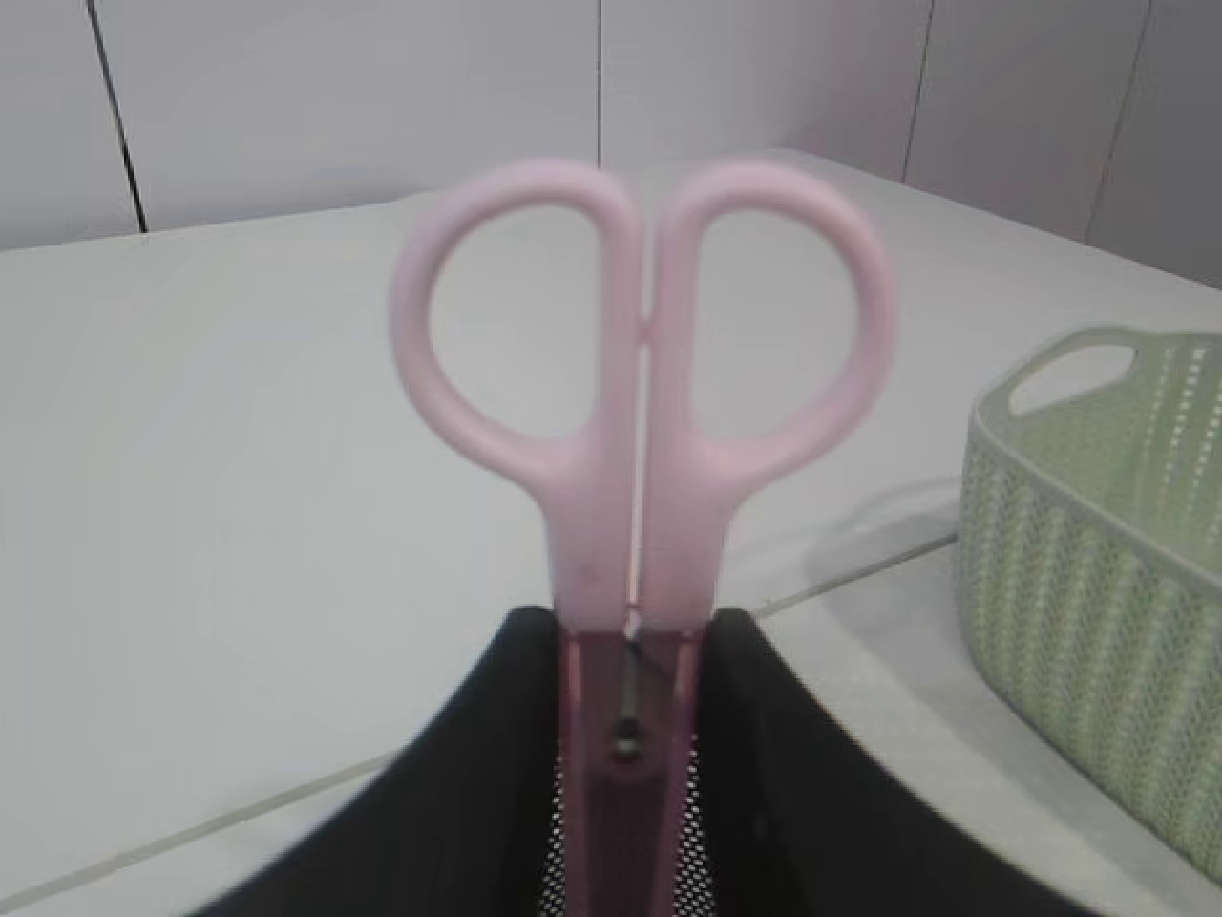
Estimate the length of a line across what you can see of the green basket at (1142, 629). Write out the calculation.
Physical span ≈ 14.6 cm
Edge pixels: (1089, 329), (1089, 776)
Span in the image = 776 - 329 = 447 px
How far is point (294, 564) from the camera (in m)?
0.37
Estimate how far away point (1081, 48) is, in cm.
112.6
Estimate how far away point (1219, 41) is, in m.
1.07
